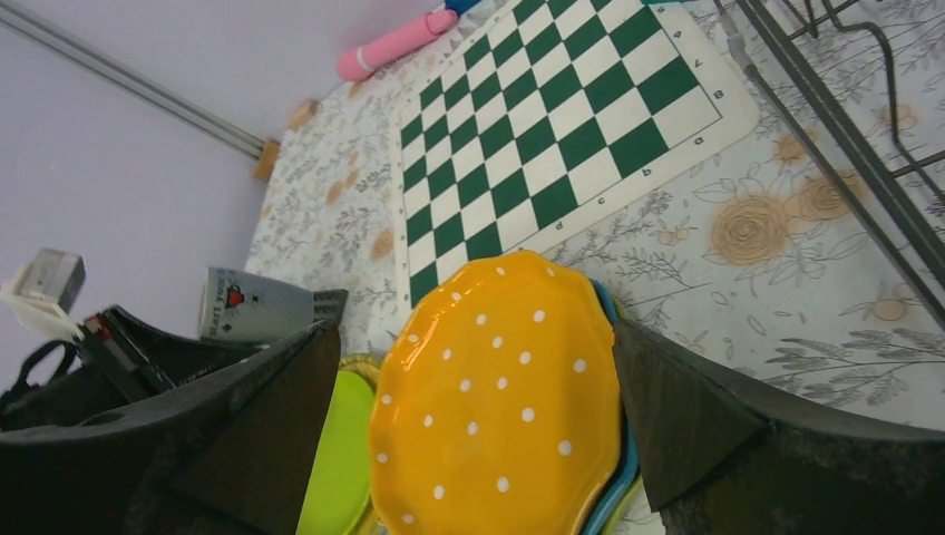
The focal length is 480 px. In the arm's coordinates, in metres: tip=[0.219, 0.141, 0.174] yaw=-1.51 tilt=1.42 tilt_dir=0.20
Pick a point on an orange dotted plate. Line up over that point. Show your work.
Orange dotted plate: pixel (494, 431)
Going straight down, the gripper lands at: (680, 418)
Gap right in the picture ≈ -0.095 m
Gap up in the picture ≈ -0.002 m
Picture right, in the arm's axes = (cos(yaw), sin(yaw)) = (cos(-1.51), sin(-1.51)) = (0.061, -0.998)
Picture up, in the arm's axes = (-sin(yaw), cos(yaw)) = (0.998, 0.061)
Move = gap right × picture right + gap up × picture up = -0.095 × (0.061, -0.998) + (-0.002) × (0.998, 0.061) = (-0.008, 0.095) m
Goal = tip + move = (0.219, 0.141) + (-0.008, 0.095) = (0.211, 0.236) m
Distance to move = √((-0.008)² + 0.095²) = 0.095 m
Already lined up (within 0.02 m)? 0.095 ≥ 0.02, so no
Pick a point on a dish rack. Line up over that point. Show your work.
Dish rack: pixel (894, 222)
Going straight down, the gripper lands at: (680, 418)
Gap right in the picture ≈ 0.119 m
Gap up in the picture ≈ 0.078 m
Picture right, in the arm's axes = (cos(yaw), sin(yaw)) = (cos(-1.51), sin(-1.51)) = (0.061, -0.998)
Picture up, in the arm's axes = (-sin(yaw), cos(yaw)) = (0.998, 0.061)
Move = gap right × picture right + gap up × picture up = 0.119 × (0.061, -0.998) + 0.078 × (0.998, 0.061) = (0.085, -0.114) m
Goal = tip + move = (0.219, 0.141) + (0.085, -0.114) = (0.304, 0.027) m
Distance to move = √(0.085² + (-0.114)²) = 0.142 m
Already lined up (within 0.02 m)? 0.142 ≥ 0.02, so no
